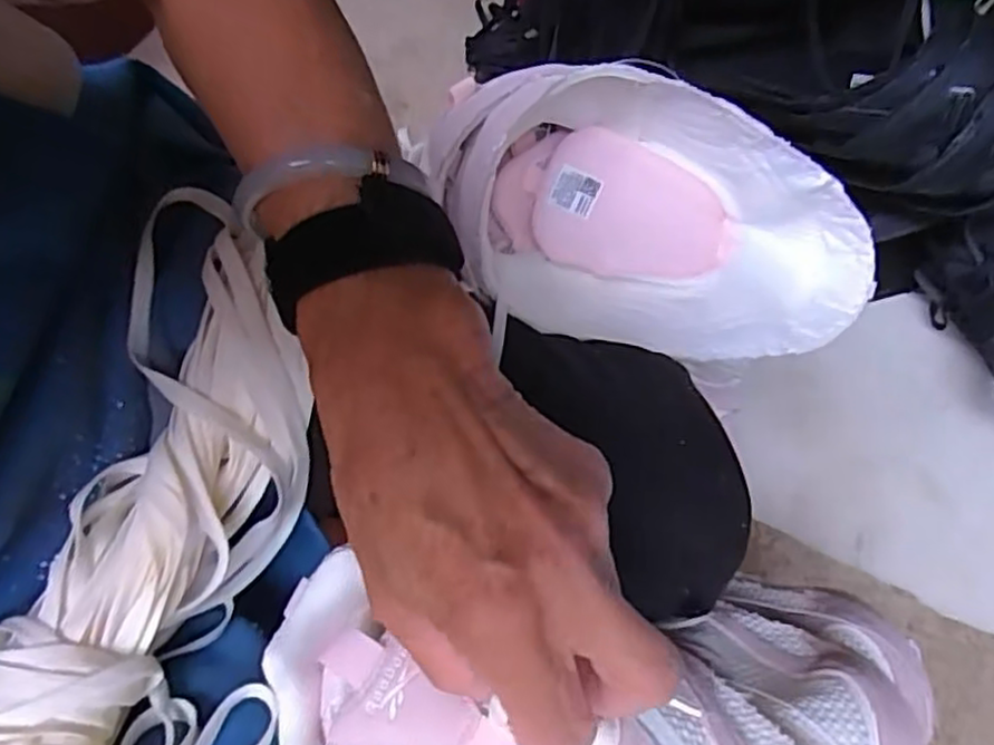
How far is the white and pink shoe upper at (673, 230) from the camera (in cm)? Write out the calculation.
Edges: (419, 163), (874, 258)
True size ≈ 24.0 cm
Size in the image = sqrt((874 - 419)^2 + (258 - 163)^2) = 465 px
Focal length ≈ 750 px
Distance from the camera = focal length * true size / size in the image = 750 * 24.0 / 465 = 38.7 cm
